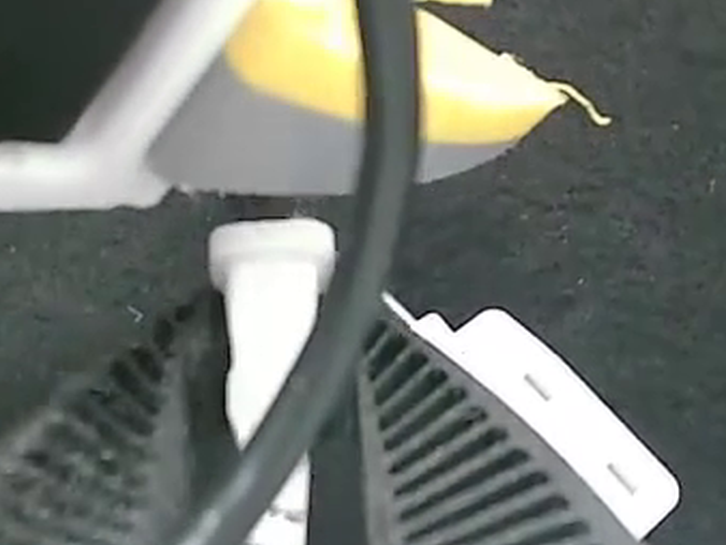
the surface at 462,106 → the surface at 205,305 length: 1.6 inches.
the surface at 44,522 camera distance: 3.5 inches.
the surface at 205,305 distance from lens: 4.7 inches.
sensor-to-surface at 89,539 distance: 3.5 inches.
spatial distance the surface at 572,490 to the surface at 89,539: 1.7 inches.
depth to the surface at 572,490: 3.7 inches.
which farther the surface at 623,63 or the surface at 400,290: The surface at 623,63.
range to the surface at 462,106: 4.5 inches.
